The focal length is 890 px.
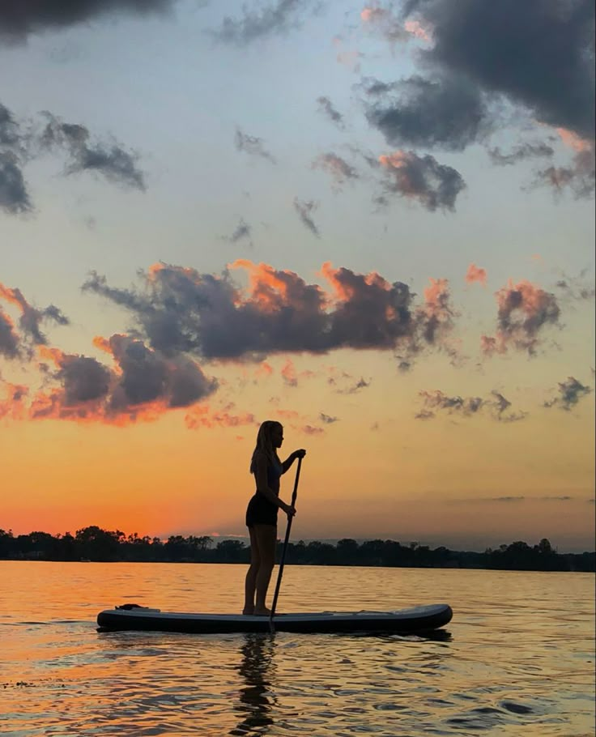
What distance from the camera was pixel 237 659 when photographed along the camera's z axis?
9.59 m

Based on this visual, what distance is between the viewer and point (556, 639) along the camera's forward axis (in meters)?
16.3

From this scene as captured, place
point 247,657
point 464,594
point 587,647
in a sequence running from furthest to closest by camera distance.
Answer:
point 464,594
point 587,647
point 247,657

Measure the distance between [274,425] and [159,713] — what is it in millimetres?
6361

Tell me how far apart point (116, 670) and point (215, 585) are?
103 feet

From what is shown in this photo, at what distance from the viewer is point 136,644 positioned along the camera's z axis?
36.3 feet

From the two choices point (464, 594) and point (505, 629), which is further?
point (464, 594)

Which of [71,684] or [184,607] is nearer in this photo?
[71,684]

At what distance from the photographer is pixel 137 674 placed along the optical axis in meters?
8.49

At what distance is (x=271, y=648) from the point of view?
10.7 metres

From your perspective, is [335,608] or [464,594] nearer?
[335,608]

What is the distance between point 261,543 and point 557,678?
436 cm

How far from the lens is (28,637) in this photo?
476 inches

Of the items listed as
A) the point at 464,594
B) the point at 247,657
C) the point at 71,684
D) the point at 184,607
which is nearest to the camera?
the point at 71,684

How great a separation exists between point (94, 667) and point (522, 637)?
9187 millimetres

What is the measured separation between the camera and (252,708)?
6.93 metres

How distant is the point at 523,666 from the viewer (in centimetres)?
1113

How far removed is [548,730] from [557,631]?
12.2 meters

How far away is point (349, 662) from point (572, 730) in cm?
309

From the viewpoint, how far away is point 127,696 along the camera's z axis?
7.30 metres

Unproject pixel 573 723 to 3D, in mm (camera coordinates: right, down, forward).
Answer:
(2333, 3005, 7539)

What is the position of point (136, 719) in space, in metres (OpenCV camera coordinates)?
(-1.16, 2.52, 6.39)

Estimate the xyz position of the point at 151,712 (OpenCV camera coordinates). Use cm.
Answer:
(-109, 257, 667)
